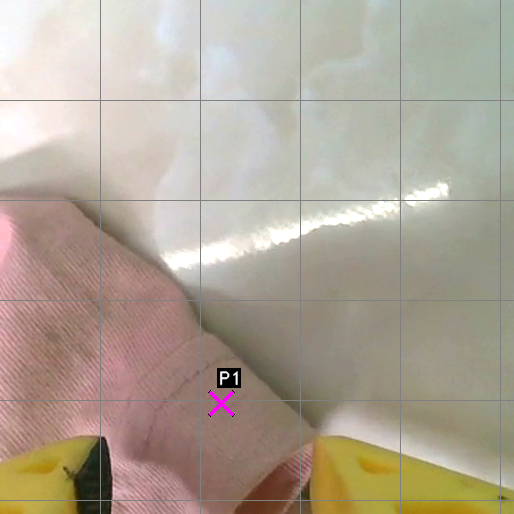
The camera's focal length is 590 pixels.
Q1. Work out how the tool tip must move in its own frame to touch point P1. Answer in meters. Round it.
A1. 0.00 meters right, then 0.00 meters up, then 0.01 meters forward.

